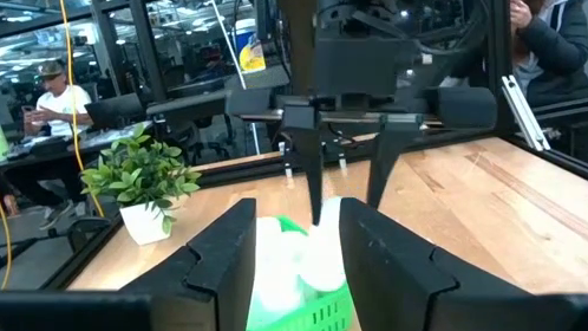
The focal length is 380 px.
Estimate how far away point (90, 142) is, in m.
2.359
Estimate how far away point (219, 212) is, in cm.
66.9
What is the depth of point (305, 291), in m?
0.319
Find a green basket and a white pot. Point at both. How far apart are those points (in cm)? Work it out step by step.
Green basket: at (318, 322), depth ≈ 32.1 cm
White pot: at (142, 218), depth ≈ 58.2 cm
Gap across the image ≈ 23.6 cm
Depth gap = 58.2 - 32.1 = 26.1 cm
Total distance = sqrt(gap across the image^2 + depth gap^2) = sqrt(23.6^2 + 26.1^2) = 35.2 cm
